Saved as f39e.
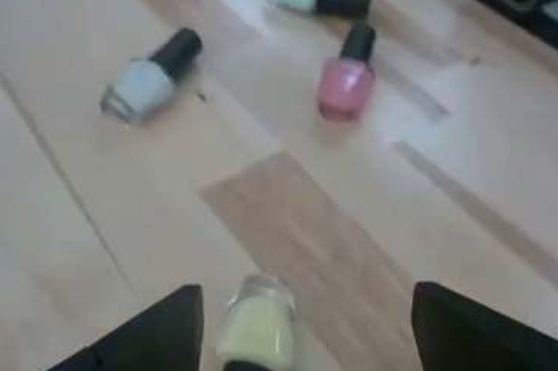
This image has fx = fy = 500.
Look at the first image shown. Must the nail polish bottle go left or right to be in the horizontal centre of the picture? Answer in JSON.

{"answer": "right"}

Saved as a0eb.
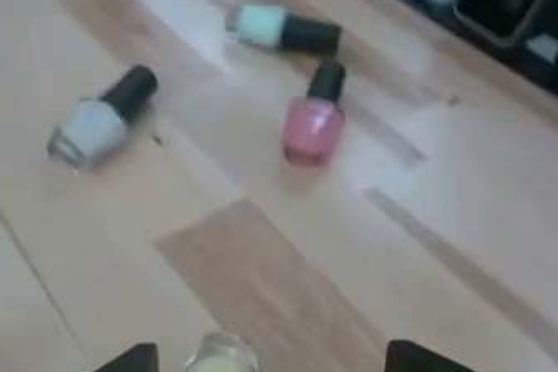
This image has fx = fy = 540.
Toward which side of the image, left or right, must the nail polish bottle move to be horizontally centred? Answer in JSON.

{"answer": "right"}

